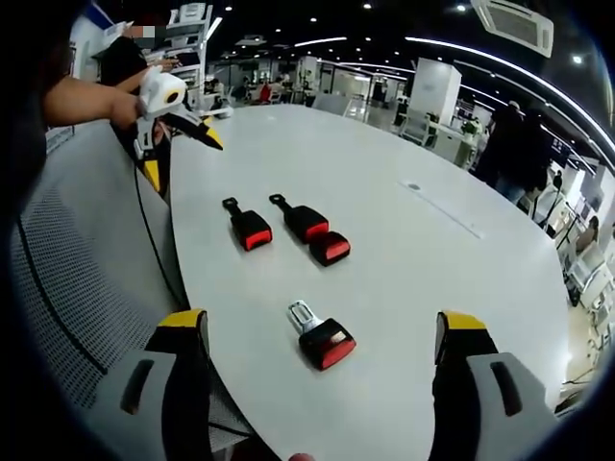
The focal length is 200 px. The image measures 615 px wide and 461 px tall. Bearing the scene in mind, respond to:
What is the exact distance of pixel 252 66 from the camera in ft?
15.010

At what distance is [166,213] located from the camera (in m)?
0.350

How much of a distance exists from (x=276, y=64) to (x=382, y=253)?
22.980 feet

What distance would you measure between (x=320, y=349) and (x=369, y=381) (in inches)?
3.02

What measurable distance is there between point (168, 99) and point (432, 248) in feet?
1.827

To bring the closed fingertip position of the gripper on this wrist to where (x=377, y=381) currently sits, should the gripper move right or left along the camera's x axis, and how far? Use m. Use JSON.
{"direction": "right", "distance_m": 0.070}

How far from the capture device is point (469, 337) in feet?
0.203

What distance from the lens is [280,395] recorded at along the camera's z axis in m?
0.161

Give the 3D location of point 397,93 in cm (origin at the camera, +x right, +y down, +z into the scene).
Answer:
(235.4, -385.9, 448.7)

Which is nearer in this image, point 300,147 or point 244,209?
point 244,209

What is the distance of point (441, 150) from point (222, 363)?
12.613 feet

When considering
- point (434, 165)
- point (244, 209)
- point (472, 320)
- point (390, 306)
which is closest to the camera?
point (472, 320)

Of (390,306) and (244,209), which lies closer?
(390,306)

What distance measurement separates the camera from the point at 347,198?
0.481 meters

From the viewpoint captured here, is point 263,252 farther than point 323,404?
Yes

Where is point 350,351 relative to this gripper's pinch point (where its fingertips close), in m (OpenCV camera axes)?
(0.037, 0.077, 0.075)

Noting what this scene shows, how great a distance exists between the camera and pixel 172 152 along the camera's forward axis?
0.629m

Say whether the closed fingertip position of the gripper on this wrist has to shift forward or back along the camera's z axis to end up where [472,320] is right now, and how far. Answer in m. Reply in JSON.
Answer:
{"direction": "back", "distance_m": 0.053}

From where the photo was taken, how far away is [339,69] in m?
4.919

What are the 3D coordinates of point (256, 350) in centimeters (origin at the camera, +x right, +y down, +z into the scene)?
(-6.7, 13.8, 19.8)

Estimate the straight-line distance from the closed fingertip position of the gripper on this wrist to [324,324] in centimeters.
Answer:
9.9

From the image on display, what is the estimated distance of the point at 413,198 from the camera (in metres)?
0.545

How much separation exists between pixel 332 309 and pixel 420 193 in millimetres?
503

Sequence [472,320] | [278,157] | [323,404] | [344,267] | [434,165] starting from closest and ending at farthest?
[472,320] → [323,404] → [344,267] → [278,157] → [434,165]

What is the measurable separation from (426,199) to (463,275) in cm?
29.8

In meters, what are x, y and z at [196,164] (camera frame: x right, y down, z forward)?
(-0.371, -0.205, 0.543)

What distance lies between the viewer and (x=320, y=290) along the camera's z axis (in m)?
0.276
